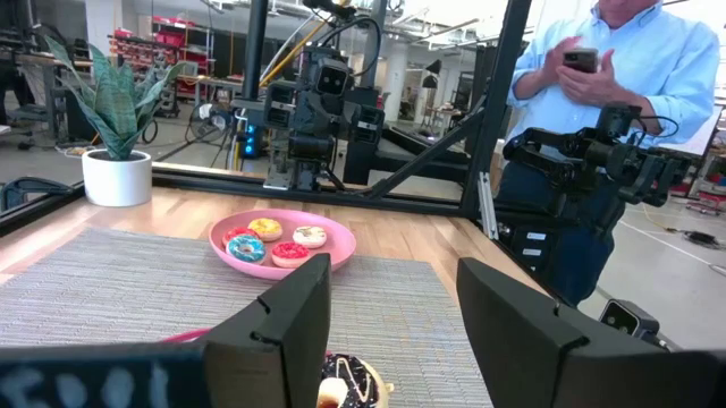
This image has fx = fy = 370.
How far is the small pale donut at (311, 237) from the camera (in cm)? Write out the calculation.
Real size ≈ 4.8 cm
Edge pixels: (293, 238), (326, 238)
Size in pixels = 326 − 293 = 33 px
Depth = focal length × real size / size in pixels = 370 × 4.8 / 33 = 53.8 cm
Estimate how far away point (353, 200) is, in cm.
77.3
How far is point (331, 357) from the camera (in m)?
0.262
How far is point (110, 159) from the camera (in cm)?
61.5
